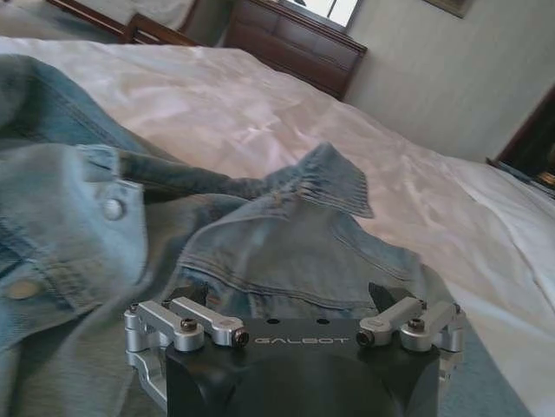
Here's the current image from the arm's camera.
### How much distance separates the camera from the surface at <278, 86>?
115.6 cm

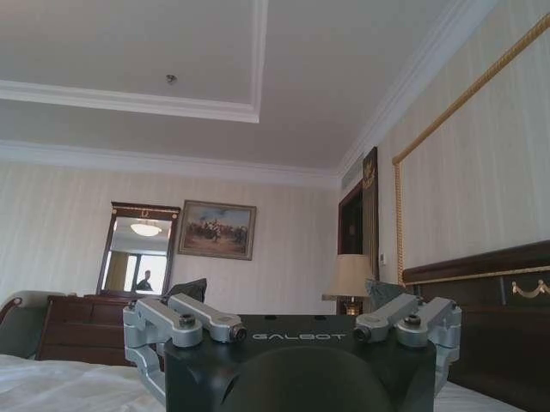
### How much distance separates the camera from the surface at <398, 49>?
207.2 cm

